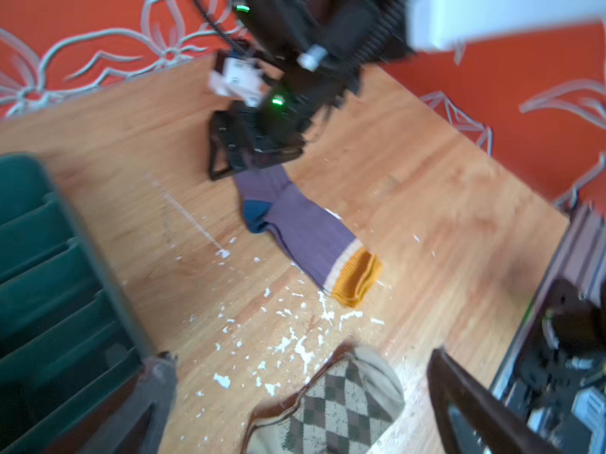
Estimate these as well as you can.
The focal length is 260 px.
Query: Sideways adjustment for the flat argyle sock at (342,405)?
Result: 5.1 centimeters right
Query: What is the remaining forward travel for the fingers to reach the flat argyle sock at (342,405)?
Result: approx. 10.4 centimeters
